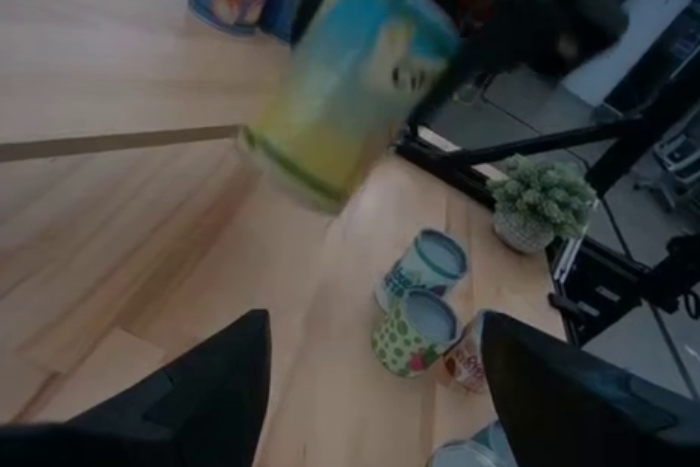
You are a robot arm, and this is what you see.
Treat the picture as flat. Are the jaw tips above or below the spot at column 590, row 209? Below
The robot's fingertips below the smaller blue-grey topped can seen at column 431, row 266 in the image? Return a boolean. True
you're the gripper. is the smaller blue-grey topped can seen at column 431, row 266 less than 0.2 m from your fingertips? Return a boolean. False
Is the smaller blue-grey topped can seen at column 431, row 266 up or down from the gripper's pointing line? Down
